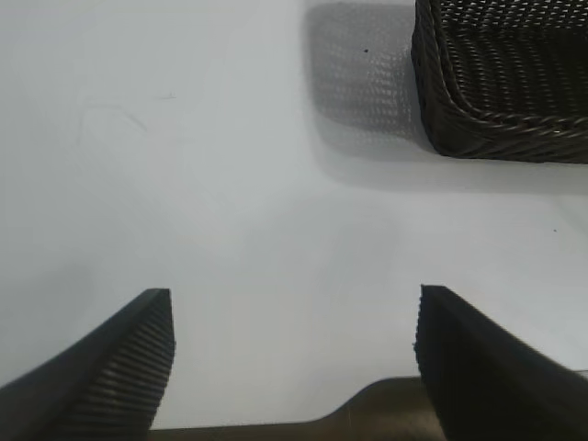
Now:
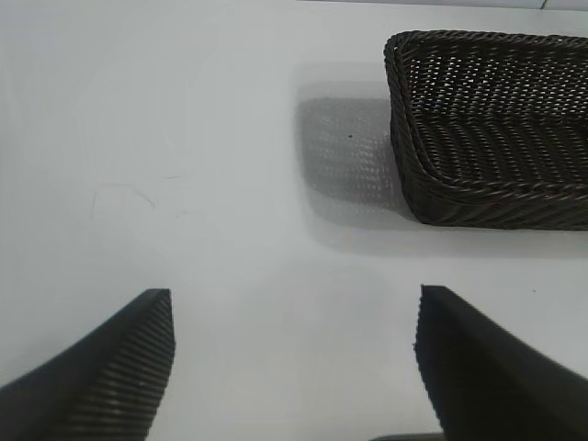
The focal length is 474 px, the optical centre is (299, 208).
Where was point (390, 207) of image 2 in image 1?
[406, 135]
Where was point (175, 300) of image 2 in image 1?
[173, 237]
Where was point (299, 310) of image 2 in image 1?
[304, 249]
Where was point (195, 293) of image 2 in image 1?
[193, 229]
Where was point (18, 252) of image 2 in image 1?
[1, 180]
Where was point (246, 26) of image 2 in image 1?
out of view
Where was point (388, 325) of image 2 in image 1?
[398, 266]
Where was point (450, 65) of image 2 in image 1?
out of view
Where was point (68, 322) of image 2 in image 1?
[59, 258]
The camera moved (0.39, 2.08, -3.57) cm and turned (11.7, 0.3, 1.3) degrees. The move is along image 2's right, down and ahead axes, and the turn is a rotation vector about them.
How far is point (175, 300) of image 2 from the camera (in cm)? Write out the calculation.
Same point in image 1: (173, 237)
Lens distortion: small
Without the rotation = (173, 237) rotated by (-11.7, -0.3, -1.3) degrees = (168, 340)
Shift in y = 340 − 300 = 40 px
Pixels from centre = 340 − 208 = 132 px
Depth = (focal length × move down − pixels from centre × move ahead) / shift = (474 × 2.08 − 132 × (-3.57)) / 40 = (985.92 − (-471.24)) / 40 = 1457.16 / 40 = 36.4 cm
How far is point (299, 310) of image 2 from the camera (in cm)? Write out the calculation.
Same point in image 1: (304, 249)
Lens distortion: small
Without the rotation = (304, 249) rotated by (-11.7, -0.3, -1.3) degrees = (304, 350)
Shift in y = 350 − 310 = 40 px
Pixels from centre = 350 − 208 = 142 px
Depth = (focal length × move down − pixels from centre × move ahead) / shift = (474 × 2.08 − 142 × (-3.57)) / 40 = (985.92 − (-506.94)) / 40 = 1492.86 / 40 = 37.3 cm
